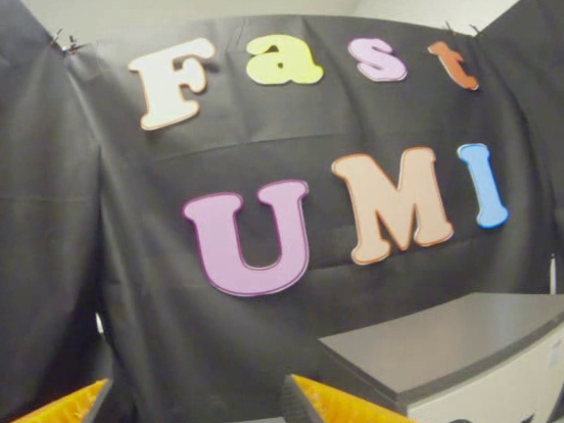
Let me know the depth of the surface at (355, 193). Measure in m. 0.829 m
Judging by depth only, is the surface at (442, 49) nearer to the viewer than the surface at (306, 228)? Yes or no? no
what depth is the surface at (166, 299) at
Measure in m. 0.701 m
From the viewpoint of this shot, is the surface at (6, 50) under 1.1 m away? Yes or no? yes
